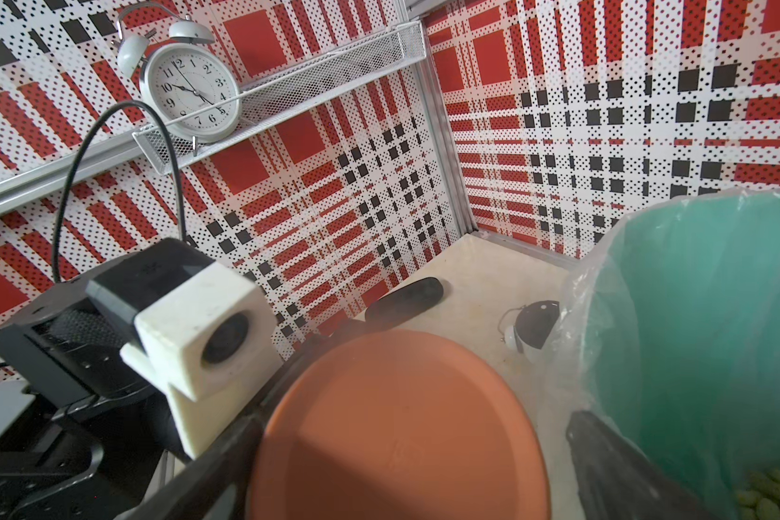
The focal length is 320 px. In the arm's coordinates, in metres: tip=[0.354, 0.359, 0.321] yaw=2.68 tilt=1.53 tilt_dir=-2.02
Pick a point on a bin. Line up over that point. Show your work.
Bin: at (739, 326)
Where the gripper would land: (414, 442)
Error right in the picture ~ 0.206 m
Error up in the picture ~ 0.122 m
Picture right, in the arm's axes = (cos(yaw), sin(yaw)) = (cos(2.68), sin(2.68)) = (-0.895, 0.445)
Picture up, in the arm's axes = (-sin(yaw), cos(yaw)) = (-0.445, -0.895)
Move = error right * picture right + error up * picture up = 0.206 * (-0.895, 0.445) + 0.122 * (-0.445, -0.895) = (-0.239, -0.018) m
Target = tip + move = (0.354, 0.359) + (-0.239, -0.018) = (0.115, 0.341) m
Distance to move = sqrt((-0.239)**2 + (-0.018)**2) = 0.240 m
Lined up to begin with (within 0.02 m)? 0.240 >= 0.02, so no
